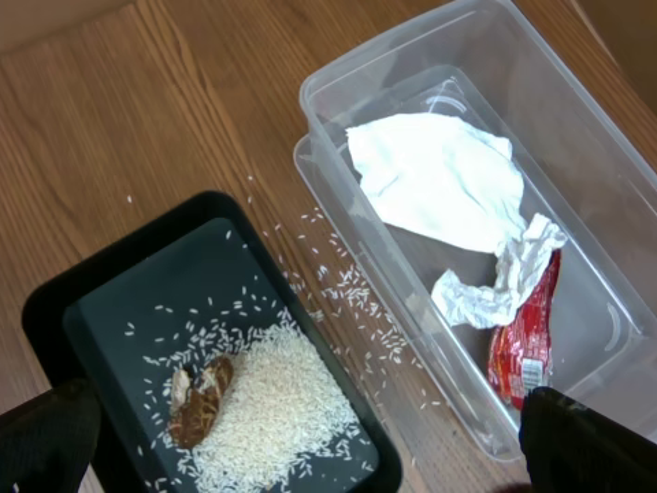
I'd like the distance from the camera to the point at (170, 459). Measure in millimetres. approximately 342mm
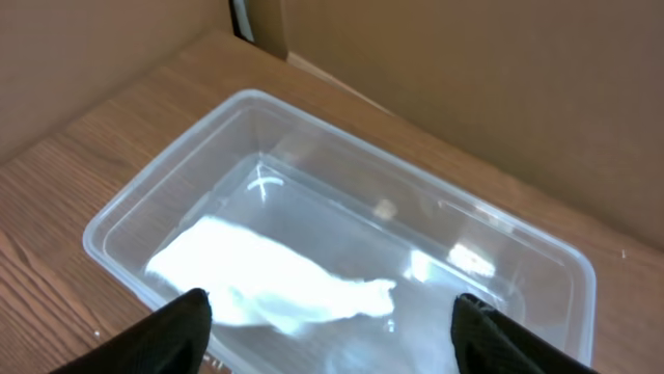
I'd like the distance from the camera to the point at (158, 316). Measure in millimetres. approximately 73mm
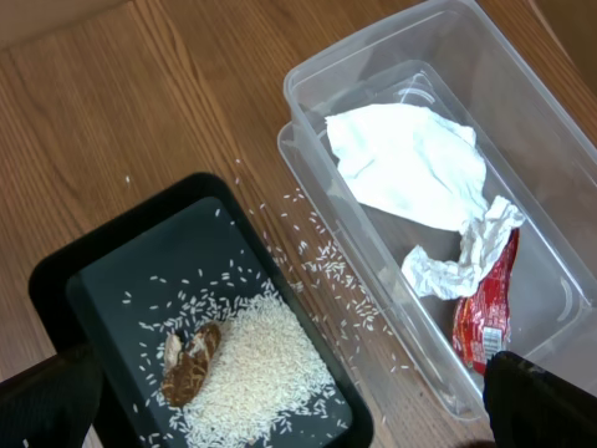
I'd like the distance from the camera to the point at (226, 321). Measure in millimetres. approximately 366mm
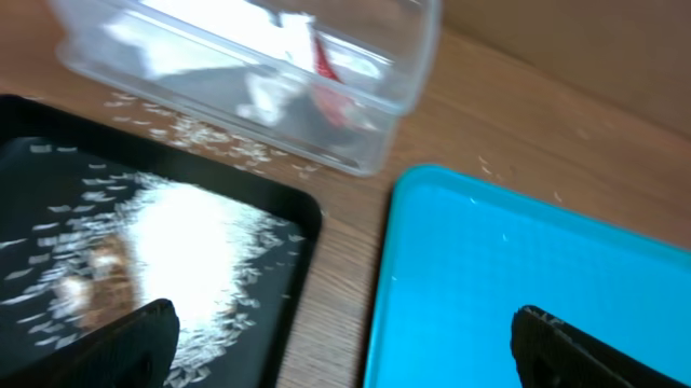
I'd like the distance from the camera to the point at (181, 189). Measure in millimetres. approximately 298mm
